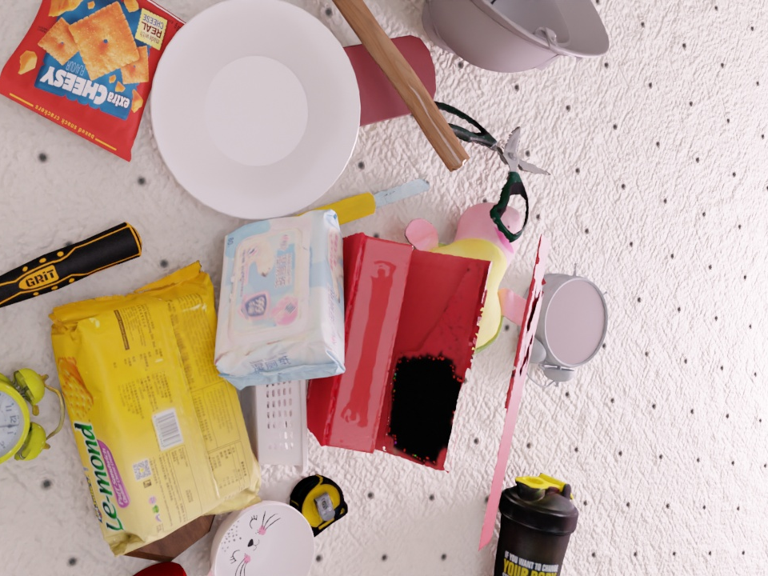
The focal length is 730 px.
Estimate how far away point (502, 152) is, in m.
0.847
